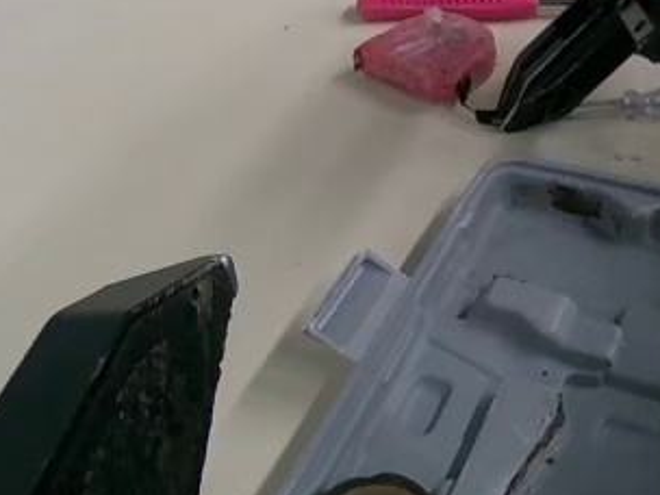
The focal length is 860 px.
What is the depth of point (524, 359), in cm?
27.4
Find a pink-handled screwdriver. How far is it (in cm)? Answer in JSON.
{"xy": [443, 3], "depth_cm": 46.8}
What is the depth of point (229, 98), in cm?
41.8
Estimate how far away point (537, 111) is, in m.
0.38
